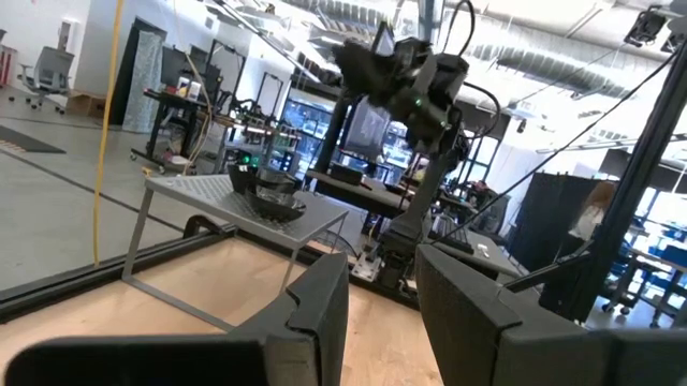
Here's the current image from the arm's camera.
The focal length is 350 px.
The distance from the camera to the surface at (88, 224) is 2.30 meters.
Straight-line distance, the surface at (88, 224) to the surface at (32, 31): 3.90 meters.
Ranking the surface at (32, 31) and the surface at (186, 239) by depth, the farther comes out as the surface at (32, 31).
